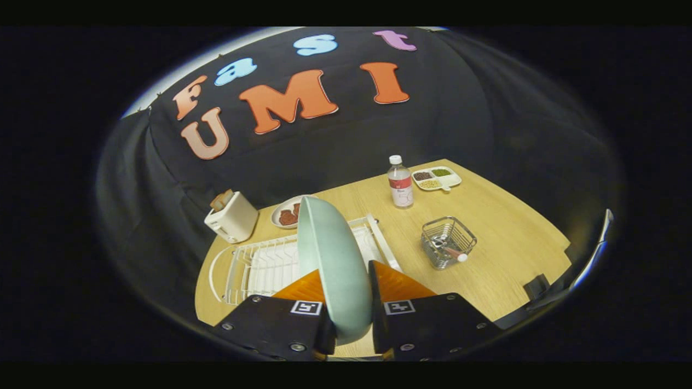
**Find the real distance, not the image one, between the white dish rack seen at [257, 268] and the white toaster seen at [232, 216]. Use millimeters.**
I get 223 mm.

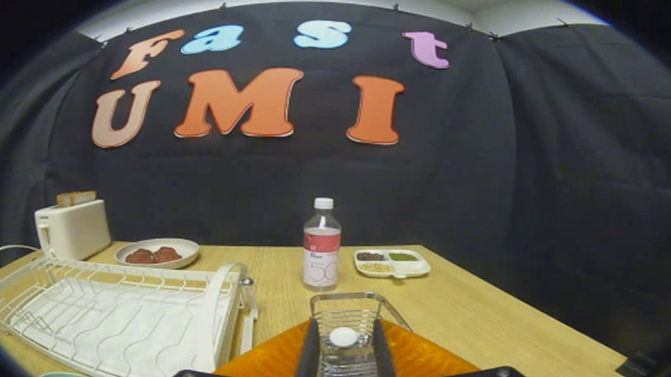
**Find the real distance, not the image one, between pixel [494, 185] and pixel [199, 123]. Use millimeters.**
I get 907 mm.

